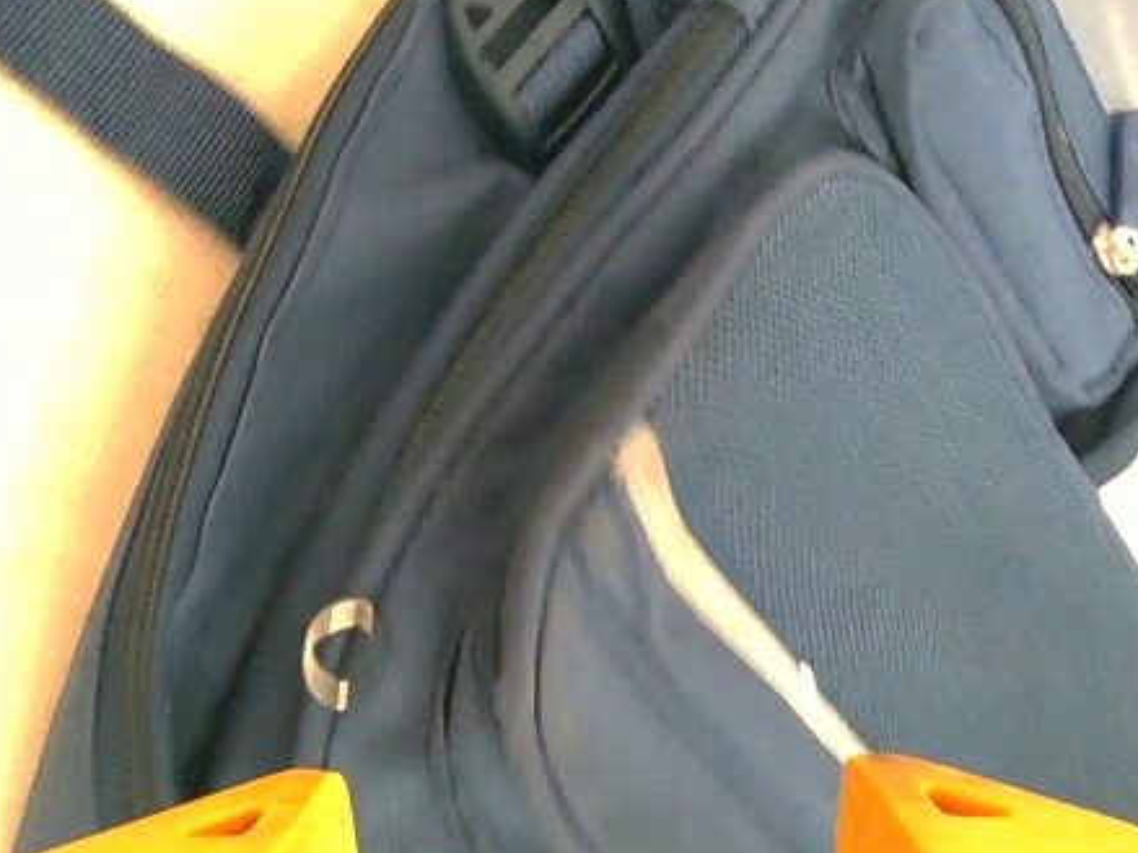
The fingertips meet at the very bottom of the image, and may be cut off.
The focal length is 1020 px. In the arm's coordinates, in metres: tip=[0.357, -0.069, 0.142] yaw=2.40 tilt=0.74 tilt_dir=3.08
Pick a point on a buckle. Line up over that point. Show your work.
Buckle: pixel (530, 16)
Going straight down, the gripper lands at: (338, 676)
Gap right in the image ~ 0.048 m
Gap up in the image ~ 0.113 m
Image right, in the arm's axes = (cos(yaw), sin(yaw)) = (cos(2.40), sin(2.40)) = (-0.737, 0.675)
Image up, in the arm's axes = (-sin(yaw), cos(yaw)) = (-0.675, -0.737)
Move = gap right * image right + gap up * image up = 0.048 * (-0.737, 0.675) + 0.113 * (-0.675, -0.737) = (-0.112, -0.051) m
Goal = tip + move = (0.357, -0.069) + (-0.112, -0.051) = (0.245, -0.120) m
Distance to move = sqrt((-0.112)**2 + (-0.051)**2) = 0.123 m
Lined up before the move (within 0.02 m)? 0.123 >= 0.02, so no
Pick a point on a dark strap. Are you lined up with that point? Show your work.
Dark strap: pixel (45, 29)
Going straight down, the gripper lands at: (338, 676)
Gap right in the image ~ -0.030 m
Gap up in the image ~ 0.105 m
Image right, in the arm's axes = (cos(yaw), sin(yaw)) = (cos(2.40), sin(2.40)) = (-0.737, 0.675)
Image up, in the arm's axes = (-sin(yaw), cos(yaw)) = (-0.675, -0.737)
Move = gap right * image right + gap up * image up = -0.030 * (-0.737, 0.675) + 0.105 * (-0.675, -0.737) = (-0.049, -0.098) m
Goal = tip + move = (0.357, -0.069) + (-0.049, -0.098) = (0.308, -0.167) m
Distance to move = sqrt((-0.049)**2 + (-0.098)**2) = 0.110 m
Lined up (within 0.02 m)? 0.110 >= 0.02, so no
